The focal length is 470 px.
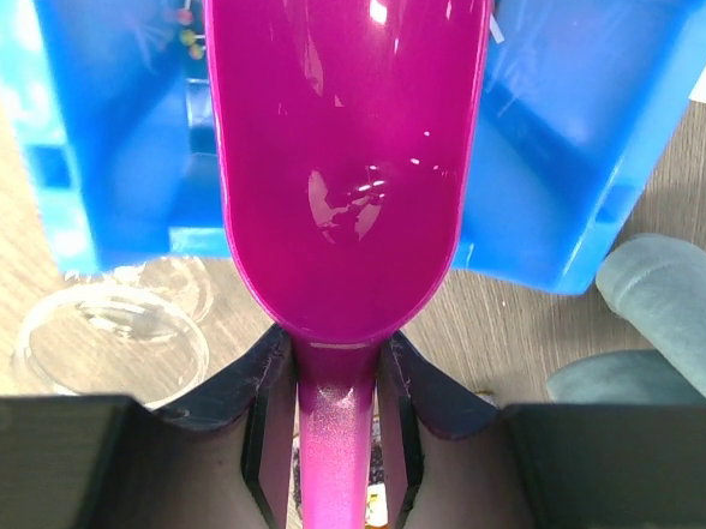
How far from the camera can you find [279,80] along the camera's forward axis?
102 millimetres

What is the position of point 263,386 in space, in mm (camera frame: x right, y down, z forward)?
(-17, 23, 86)

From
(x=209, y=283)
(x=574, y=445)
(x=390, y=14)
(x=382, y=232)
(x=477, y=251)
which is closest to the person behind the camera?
(x=574, y=445)

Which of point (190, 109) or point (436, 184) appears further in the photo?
point (190, 109)

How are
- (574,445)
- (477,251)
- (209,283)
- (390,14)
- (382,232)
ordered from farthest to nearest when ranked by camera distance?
(209,283), (477,251), (382,232), (390,14), (574,445)

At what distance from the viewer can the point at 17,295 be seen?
25.3 centimetres

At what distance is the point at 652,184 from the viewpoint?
0.28 metres

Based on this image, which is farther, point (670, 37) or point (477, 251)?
point (477, 251)

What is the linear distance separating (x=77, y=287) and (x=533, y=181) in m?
0.19

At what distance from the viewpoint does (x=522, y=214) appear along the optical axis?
0.17 metres

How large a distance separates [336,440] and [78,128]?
10.2 centimetres

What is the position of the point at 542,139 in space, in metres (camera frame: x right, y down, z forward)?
(0.064, -0.042, 0.158)

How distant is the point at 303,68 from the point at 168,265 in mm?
184

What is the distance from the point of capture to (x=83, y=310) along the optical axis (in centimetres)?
26.5

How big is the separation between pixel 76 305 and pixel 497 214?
0.23 m

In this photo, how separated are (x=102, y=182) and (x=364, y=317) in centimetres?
7.7

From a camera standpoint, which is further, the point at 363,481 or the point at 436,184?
the point at 363,481

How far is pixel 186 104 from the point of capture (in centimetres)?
20.0

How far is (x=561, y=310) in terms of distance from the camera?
0.33 meters

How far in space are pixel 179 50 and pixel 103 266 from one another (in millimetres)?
102

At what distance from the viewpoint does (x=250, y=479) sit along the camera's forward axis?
64mm

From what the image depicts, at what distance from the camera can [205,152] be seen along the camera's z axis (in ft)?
0.69

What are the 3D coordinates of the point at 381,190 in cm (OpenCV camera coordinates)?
(0.7, -1.8, 11.5)
